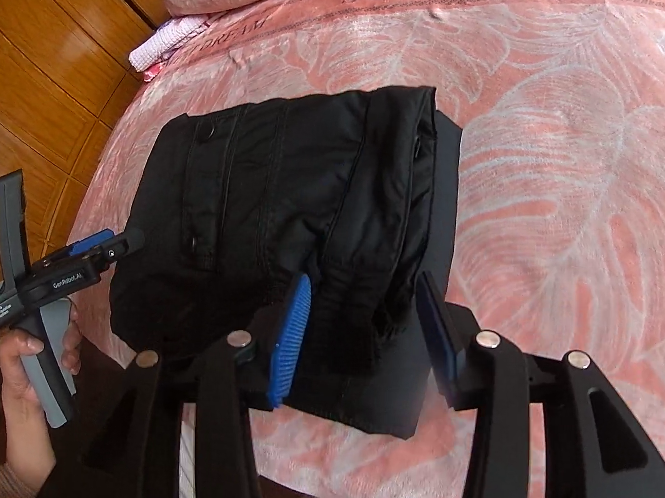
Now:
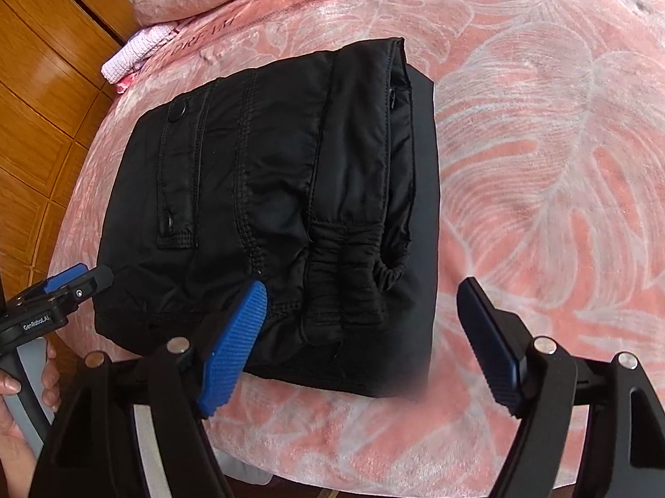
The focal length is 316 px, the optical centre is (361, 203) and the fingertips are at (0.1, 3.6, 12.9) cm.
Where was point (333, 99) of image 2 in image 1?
[363, 150]
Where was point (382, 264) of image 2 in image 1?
[386, 313]
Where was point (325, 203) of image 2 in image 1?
[341, 246]
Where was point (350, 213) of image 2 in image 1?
[363, 259]
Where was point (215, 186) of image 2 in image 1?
[241, 218]
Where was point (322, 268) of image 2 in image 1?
[328, 306]
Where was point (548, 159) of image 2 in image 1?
[564, 223]
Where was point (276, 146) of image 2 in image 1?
[303, 188]
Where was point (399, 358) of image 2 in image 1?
[394, 398]
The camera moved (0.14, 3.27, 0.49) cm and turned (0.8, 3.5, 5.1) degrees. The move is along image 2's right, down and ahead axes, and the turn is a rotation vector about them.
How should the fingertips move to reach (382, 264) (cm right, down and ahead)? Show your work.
In image 1: (386, 313)
Lens distortion: too large to triangulate
Estimated depth ≈ 13.0 cm
Right of the camera = (x - centre x) · depth / focal length = (382 - 361) · 13.0 / 316 = 0.9 cm
Down from the camera = (y - centre y) · depth / focal length = (264 - 203) · 13.0 / 316 = 2.5 cm
From the fingertips = (right, down, depth) - fingertips = (0.9, 2.5, 13.0) - (0.1, 3.6, 12.9) = (0.8, -1.1, 0.1) cm
If I closed now, would that point be between the fingertips? maybe
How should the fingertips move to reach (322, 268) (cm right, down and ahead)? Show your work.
In image 1: (328, 306)
Lens distortion: too large to triangulate
Estimated depth ≈ 13.4 cm
Right of the camera = (x - centre x) · depth / focal length = (322 - 361) · 13.4 / 316 = -1.7 cm
Down from the camera = (y - centre y) · depth / focal length = (268 - 203) · 13.4 / 316 = 2.8 cm
From the fingertips = (right, down, depth) - fingertips = (-1.7, 2.8, 13.4) - (0.1, 3.6, 12.9) = (-1.8, -0.8, 0.5) cm
If I closed now, would that point be between the fingertips? maybe
